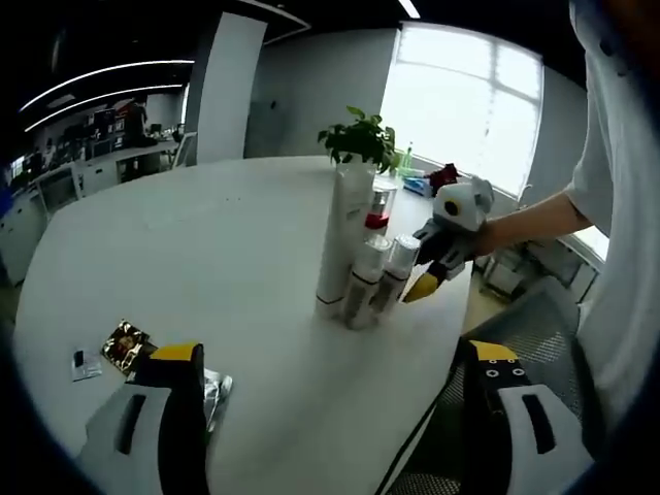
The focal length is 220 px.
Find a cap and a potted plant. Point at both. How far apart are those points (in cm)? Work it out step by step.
Cap: at (404, 252), depth ≈ 22.1 cm
Potted plant: at (361, 146), depth ≈ 89.1 cm
Gap in the image plane ≈ 45.2 cm
Depth gap = 89.1 - 22.1 = 67.0 cm
Total distance = √(gap in the image plane² + depth gap²) = √(45.2² + 67.0²) = 80.8 cm
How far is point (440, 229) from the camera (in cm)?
30.3
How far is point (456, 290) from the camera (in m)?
0.370
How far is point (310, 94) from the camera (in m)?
2.439
